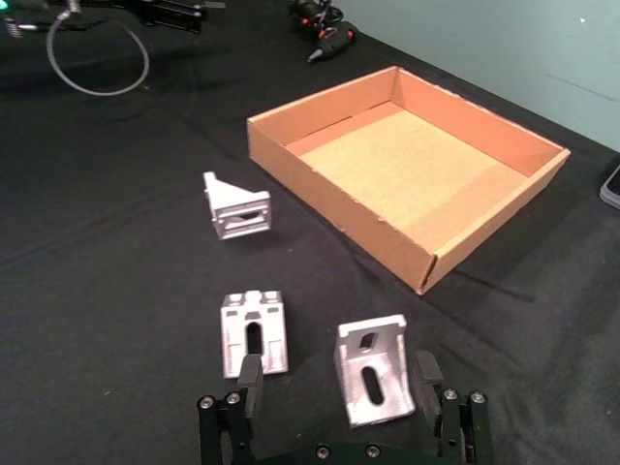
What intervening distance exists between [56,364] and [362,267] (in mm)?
198

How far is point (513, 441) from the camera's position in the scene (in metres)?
0.20

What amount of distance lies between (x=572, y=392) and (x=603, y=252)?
14.0cm

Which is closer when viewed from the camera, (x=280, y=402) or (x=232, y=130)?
(x=280, y=402)

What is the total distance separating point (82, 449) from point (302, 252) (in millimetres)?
170

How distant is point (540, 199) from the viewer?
34.6 cm

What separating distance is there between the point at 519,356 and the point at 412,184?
166mm

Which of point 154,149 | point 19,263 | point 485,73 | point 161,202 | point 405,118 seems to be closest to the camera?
point 19,263

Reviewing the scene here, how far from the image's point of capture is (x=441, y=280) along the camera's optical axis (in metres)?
0.27

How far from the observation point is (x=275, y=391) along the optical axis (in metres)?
0.21

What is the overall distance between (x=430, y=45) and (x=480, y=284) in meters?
0.72

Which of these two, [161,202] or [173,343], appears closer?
[173,343]

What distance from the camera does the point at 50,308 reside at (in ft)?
0.78

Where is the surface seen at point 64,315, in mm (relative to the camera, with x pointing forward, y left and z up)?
(235, 152, -51)

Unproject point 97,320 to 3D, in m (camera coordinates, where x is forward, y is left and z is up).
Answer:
(0.233, 0.131, -0.054)

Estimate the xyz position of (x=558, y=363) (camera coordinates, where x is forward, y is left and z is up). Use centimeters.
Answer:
(23.4, -15.4, -8.1)

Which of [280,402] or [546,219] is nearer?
[280,402]

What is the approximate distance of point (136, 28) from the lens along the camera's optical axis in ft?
1.79

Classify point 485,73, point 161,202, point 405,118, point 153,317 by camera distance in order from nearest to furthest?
point 153,317 < point 161,202 < point 405,118 < point 485,73

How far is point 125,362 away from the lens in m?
0.22

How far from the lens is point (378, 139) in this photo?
1.278 ft

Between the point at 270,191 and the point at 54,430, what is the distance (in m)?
0.21

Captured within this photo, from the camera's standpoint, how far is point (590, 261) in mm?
297
